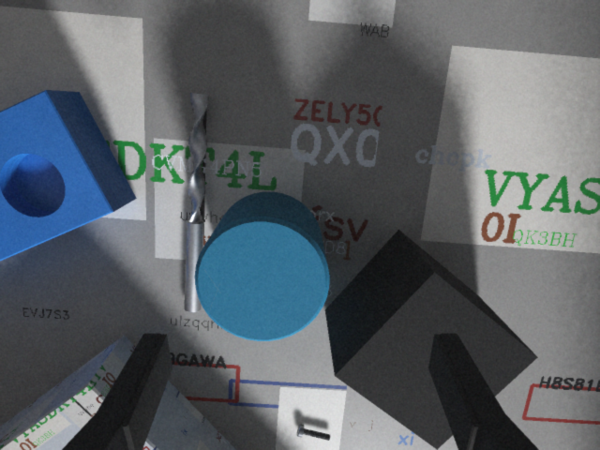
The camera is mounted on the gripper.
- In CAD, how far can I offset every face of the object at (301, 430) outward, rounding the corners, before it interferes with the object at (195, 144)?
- Approx. 0.077 m
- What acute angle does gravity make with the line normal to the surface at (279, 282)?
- Approx. 0 degrees
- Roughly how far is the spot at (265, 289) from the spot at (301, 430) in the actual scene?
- Approx. 0.101 m
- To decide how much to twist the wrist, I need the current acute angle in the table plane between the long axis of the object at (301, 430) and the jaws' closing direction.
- Approx. 17 degrees
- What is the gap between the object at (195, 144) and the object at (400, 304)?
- Approx. 0.056 m
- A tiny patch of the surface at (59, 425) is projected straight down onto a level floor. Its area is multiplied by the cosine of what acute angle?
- Approx. 0 degrees
